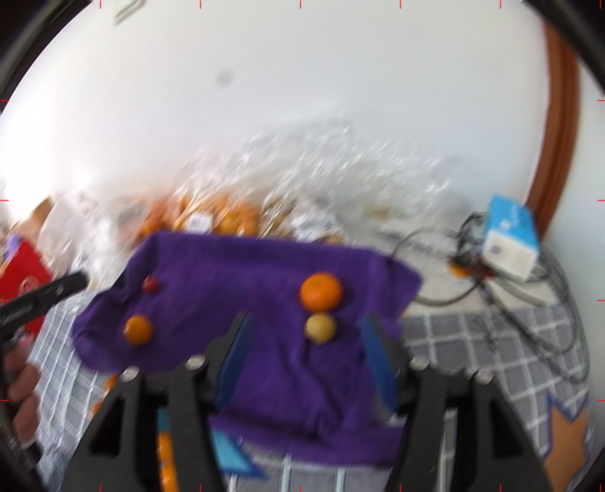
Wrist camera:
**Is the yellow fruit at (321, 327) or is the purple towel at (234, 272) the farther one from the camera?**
purple towel

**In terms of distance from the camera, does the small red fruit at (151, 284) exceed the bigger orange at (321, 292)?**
yep

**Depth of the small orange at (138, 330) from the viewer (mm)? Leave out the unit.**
194

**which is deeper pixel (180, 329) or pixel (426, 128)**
pixel (426, 128)

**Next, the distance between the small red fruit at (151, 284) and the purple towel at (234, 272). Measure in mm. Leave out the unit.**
117

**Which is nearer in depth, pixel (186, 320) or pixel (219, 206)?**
pixel (186, 320)

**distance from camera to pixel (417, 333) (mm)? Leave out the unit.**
204

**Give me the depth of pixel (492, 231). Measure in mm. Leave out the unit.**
238

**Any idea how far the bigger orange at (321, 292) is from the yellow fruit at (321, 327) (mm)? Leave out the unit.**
36

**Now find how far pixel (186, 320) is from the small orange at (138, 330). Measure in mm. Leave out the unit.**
60

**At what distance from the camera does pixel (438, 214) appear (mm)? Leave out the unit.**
293

